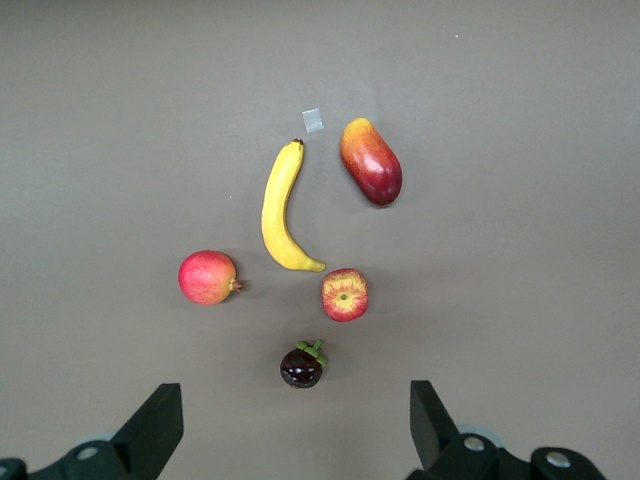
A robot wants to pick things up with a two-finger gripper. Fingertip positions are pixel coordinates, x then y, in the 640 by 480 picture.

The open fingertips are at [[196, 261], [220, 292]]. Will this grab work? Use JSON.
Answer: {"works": false, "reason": "too_narrow"}

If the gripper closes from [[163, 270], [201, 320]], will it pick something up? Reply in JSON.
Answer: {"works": false, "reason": "slips"}

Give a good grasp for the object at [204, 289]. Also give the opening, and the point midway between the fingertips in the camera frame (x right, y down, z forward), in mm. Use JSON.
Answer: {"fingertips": [[189, 251], [227, 301]], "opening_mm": 90, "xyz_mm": [-164, 46, 554]}

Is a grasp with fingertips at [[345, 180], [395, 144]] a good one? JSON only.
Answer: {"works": true}

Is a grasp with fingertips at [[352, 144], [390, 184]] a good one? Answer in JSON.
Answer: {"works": false, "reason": "too_narrow"}

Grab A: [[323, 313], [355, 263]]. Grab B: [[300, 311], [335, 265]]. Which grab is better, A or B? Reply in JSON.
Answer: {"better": "A", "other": "slips"}

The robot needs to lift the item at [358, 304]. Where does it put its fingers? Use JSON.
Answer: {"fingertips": [[315, 293], [372, 293]]}

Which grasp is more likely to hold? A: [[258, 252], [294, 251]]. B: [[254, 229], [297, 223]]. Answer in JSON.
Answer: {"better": "B", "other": "finger_hits_object"}

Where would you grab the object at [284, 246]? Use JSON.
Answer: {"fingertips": [[257, 216], [295, 210]]}

